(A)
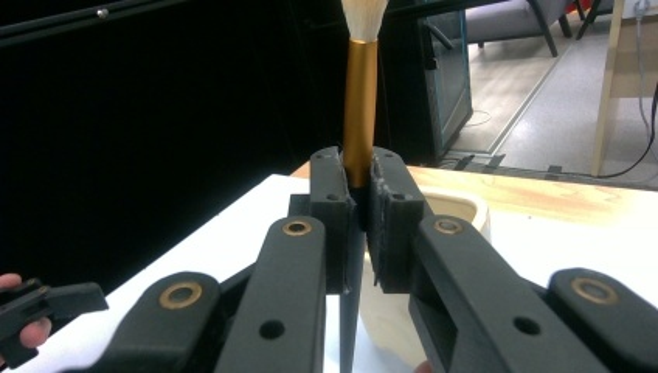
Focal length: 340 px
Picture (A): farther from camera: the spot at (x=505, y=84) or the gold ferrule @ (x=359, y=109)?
The spot at (x=505, y=84) is farther.
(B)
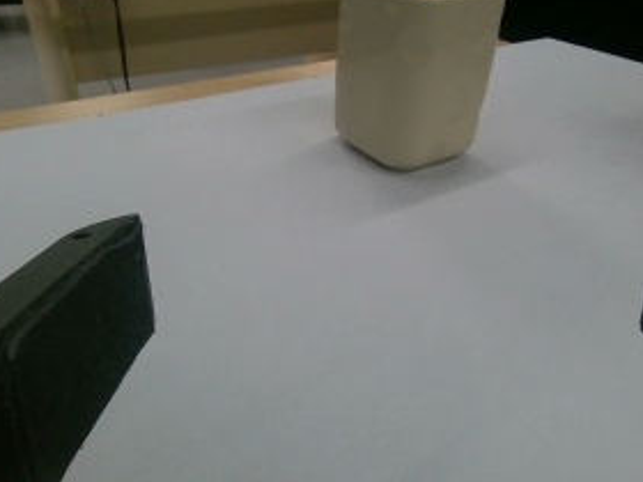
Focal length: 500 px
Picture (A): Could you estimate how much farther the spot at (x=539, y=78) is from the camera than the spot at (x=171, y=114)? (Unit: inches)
I'd say 54 inches.
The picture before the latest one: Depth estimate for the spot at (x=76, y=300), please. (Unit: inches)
Estimated at 10 inches.
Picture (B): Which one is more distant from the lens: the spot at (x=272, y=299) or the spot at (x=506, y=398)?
I think the spot at (x=272, y=299).
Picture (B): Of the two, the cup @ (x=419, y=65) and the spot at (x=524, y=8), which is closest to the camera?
The cup @ (x=419, y=65), I think.
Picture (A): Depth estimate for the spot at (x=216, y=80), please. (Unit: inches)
46 inches, roughly.
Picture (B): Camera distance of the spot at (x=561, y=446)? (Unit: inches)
7 inches.
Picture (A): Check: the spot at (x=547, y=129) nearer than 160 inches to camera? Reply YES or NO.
YES
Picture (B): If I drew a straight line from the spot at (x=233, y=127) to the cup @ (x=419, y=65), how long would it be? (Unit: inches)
approx 6 inches
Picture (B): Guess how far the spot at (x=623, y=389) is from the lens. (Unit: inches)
Looks like 7 inches.
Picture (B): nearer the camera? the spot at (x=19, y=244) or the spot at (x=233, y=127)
Pretty sure it's the spot at (x=19, y=244).
